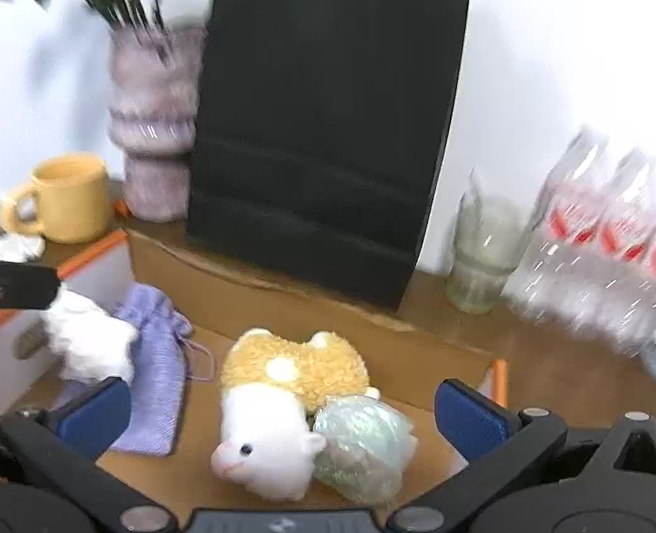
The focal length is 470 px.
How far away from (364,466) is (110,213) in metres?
0.44

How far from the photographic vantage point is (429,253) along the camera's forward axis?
563 millimetres

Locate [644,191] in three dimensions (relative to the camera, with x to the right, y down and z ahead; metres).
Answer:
(0.337, -0.078, 0.408)

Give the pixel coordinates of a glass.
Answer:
(481,252)

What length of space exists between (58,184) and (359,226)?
332 mm

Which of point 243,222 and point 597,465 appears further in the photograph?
point 243,222

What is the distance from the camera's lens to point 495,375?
0.30m

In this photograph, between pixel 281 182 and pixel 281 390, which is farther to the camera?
pixel 281 182

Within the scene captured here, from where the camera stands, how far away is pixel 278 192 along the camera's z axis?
0.47m

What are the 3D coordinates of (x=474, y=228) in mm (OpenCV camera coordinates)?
(162, -41, 500)

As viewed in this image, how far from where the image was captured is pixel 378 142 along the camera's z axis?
1.349 feet

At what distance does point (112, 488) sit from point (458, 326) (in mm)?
453

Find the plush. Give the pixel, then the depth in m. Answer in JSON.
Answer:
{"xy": [277, 407], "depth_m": 0.279}

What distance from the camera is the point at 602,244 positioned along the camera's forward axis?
42.8 cm

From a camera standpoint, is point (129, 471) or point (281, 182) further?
point (281, 182)

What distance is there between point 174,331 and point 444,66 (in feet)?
1.02

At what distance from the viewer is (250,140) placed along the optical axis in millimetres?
456

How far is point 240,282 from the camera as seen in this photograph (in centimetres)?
36.9

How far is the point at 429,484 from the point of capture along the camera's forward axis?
0.30 metres
